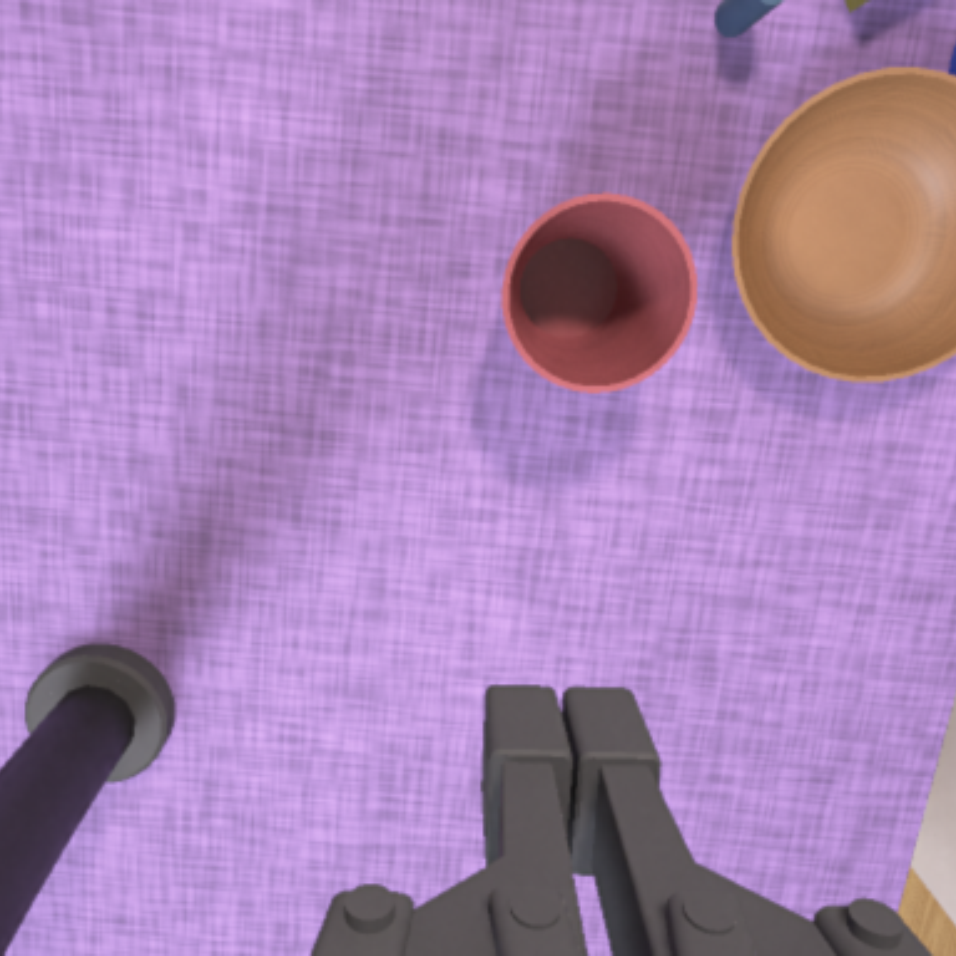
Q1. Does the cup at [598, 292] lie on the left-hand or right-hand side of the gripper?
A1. right

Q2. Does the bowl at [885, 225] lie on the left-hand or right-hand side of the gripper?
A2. right

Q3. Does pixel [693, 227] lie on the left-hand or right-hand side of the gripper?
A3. right

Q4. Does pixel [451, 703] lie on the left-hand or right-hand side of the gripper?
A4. left

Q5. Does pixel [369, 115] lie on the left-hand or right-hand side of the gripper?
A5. left

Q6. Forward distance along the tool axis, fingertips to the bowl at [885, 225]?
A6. 378 mm

